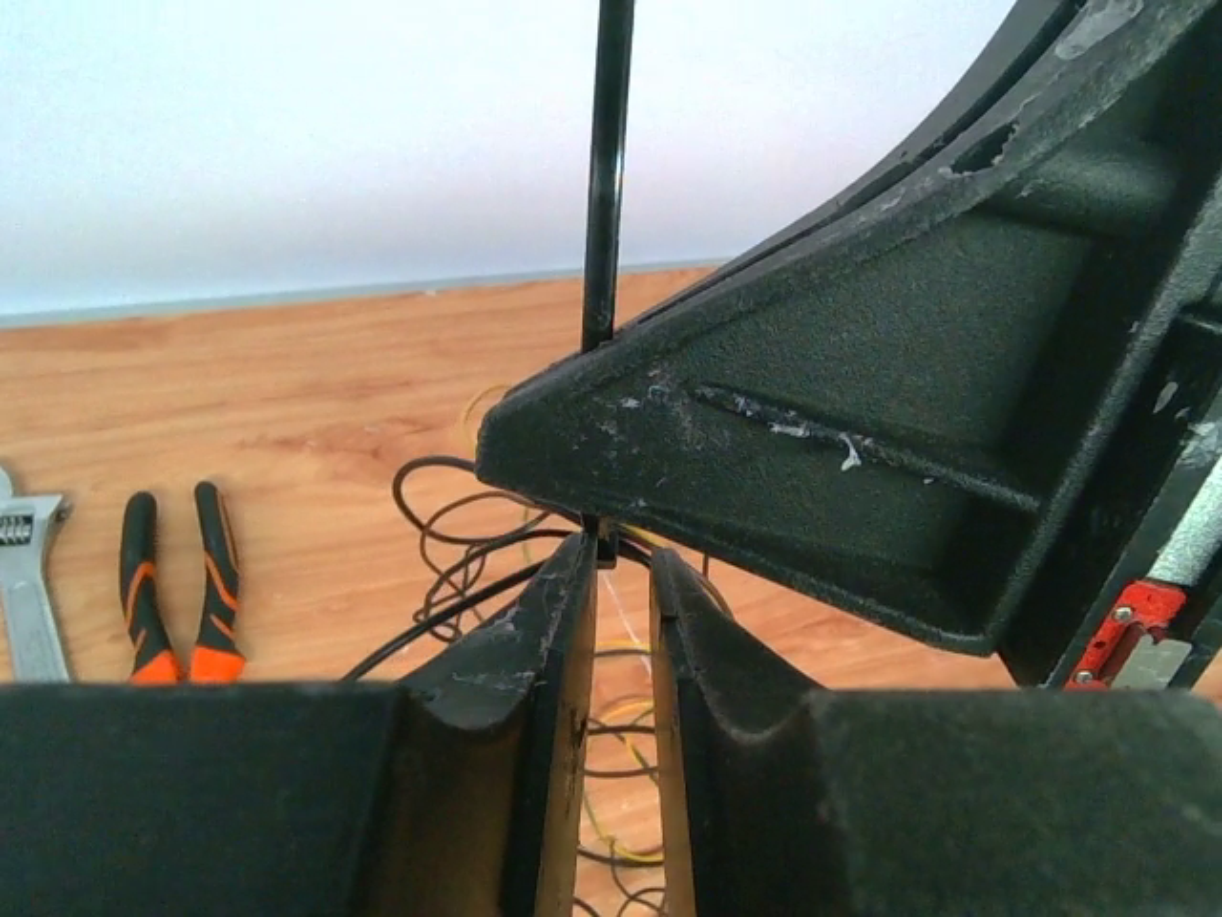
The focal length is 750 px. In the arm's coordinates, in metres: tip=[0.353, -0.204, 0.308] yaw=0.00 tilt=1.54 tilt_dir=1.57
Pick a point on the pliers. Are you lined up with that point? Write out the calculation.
Pliers: pixel (218, 660)
Where the gripper would land if it went straight down: (619, 558)
Offset right in the image ≈ -0.183 m
Offset up in the image ≈ 0.079 m, after correcting for the viewing angle (in raw pixels, the point is below the landing spot)
Image right, in the arm's axes = (cos(yaw), sin(yaw)) = (cos(0.00), sin(0.00)) = (1.000, 0.000)
Image up, in the arm's axes = (-sin(yaw), cos(yaw)) = (0.000, 1.000)
Move = offset right × image right + offset up × image up = -0.183 × (1.000, 0.000) + 0.079 × (0.000, 1.000) = (-0.183, 0.079) m
Target = tip + move = (0.353, -0.204) + (-0.183, 0.079) = (0.170, -0.125) m
Distance to move = √((-0.183)² + 0.079²) = 0.199 m
Lined up (within 0.02 m)? 0.199 ≥ 0.02, so no
